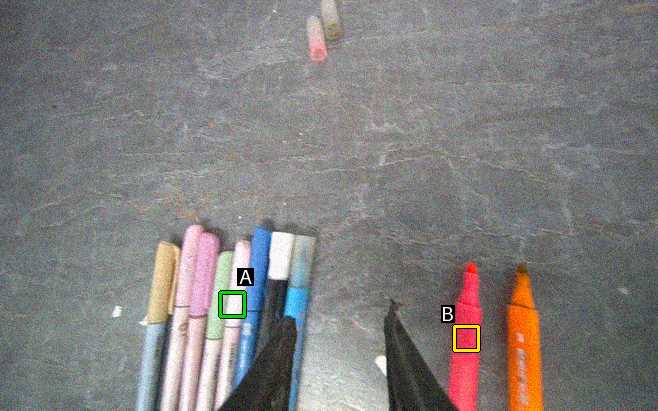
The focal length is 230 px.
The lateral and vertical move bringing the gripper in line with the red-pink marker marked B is 0.082 m to the right and 0.050 m down.
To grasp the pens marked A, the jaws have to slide left.
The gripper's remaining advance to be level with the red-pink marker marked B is 0.032 m.
